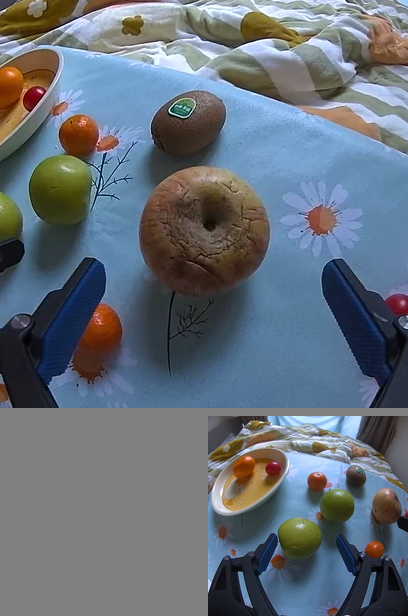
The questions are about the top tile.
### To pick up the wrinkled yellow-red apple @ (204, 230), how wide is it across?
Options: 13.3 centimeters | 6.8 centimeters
6.8 centimeters

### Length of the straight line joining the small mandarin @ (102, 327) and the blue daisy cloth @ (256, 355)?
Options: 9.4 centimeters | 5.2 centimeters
9.4 centimeters

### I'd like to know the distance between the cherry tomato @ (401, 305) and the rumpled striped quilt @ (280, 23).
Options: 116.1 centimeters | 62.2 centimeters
62.2 centimeters

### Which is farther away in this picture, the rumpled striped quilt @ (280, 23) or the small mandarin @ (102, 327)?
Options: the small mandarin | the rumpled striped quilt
the rumpled striped quilt

